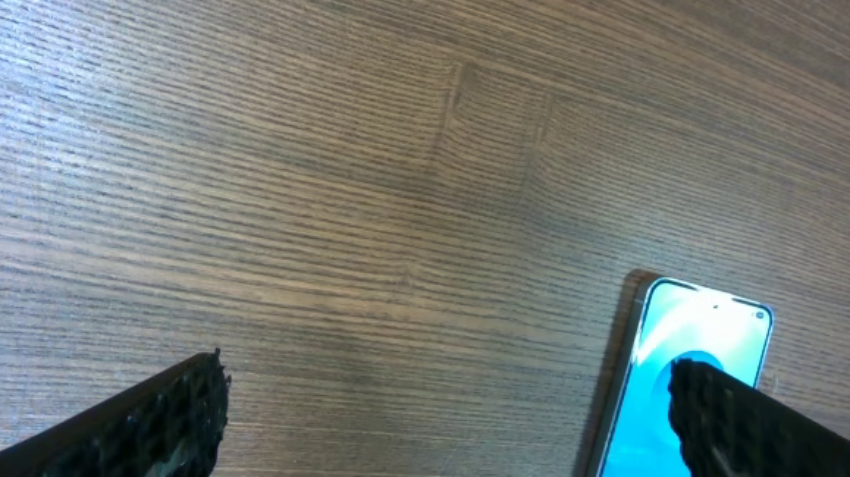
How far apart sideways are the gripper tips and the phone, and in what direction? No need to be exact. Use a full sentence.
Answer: Centering the tool tip on the phone calls for a sideways translation of 10 centimeters right.
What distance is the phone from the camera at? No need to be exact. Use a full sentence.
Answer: The estimated depth of the phone from the camera is 20 centimeters.
